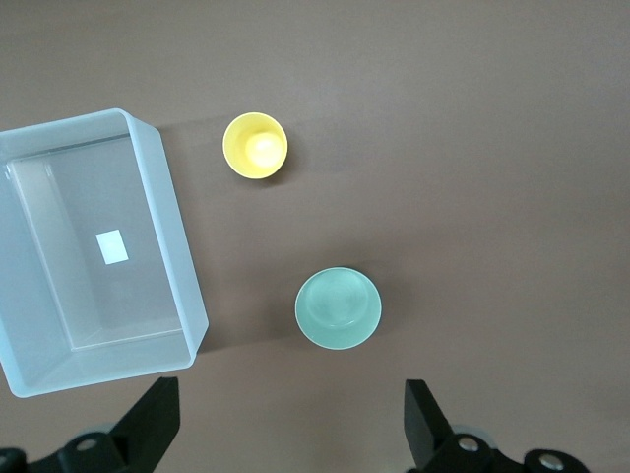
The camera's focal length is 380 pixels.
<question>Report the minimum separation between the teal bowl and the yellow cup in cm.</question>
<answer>15.7</answer>
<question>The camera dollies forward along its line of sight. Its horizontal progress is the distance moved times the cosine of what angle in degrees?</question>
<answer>80</answer>
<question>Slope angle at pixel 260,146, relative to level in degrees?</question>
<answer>5</answer>
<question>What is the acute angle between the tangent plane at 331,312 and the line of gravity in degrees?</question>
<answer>89</answer>
